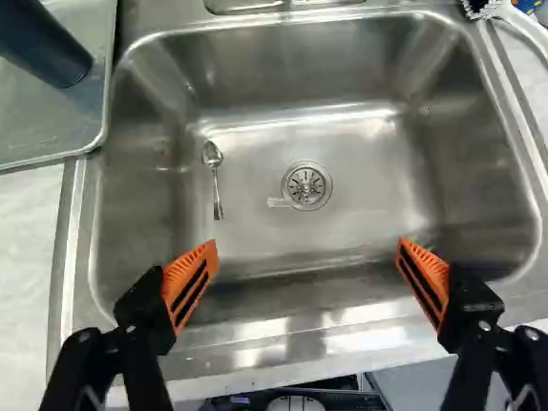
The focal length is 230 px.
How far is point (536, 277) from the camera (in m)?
0.265
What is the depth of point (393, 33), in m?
0.386
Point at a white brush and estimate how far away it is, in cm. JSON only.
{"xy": [539, 42], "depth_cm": 32.9}
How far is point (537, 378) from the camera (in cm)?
8.1
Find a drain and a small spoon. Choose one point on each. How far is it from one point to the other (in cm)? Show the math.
Drain: at (305, 186), depth ≈ 50.2 cm
Small spoon: at (217, 176), depth ≈ 49.7 cm
Gap in the image plane ≈ 19.4 cm
Depth gap = 50.2 − 49.7 = 0.5 cm
Total distance = √(gap in the image plane² + depth gap²) = √(19.4² + 0.5²) = 19.4 cm
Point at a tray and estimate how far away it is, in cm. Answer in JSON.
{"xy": [96, 109], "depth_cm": 29.5}
